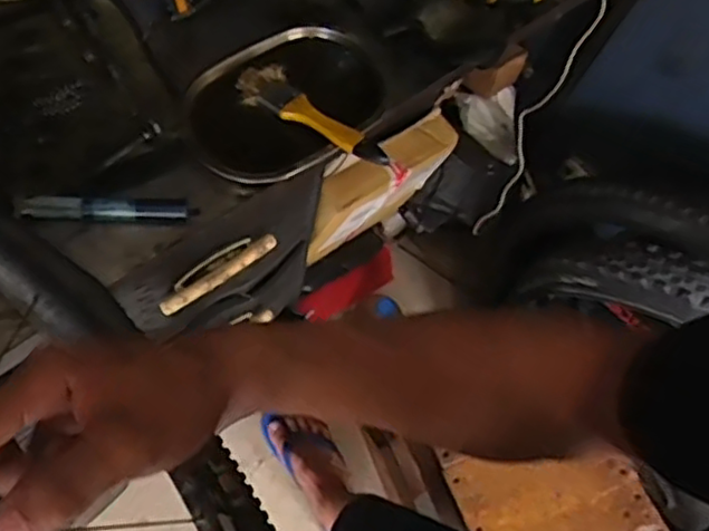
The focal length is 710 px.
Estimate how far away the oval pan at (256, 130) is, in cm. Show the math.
Opposite edges: (195, 146), (372, 59)
Actual size ≈ 20.1 cm
Apparent size = sqrt((372 - 195)^2 + (146 - 59)^2) = 197 px
Depth = focal length * actual size / apparent size = 710 * 20.1 / 197 = 72.4 cm
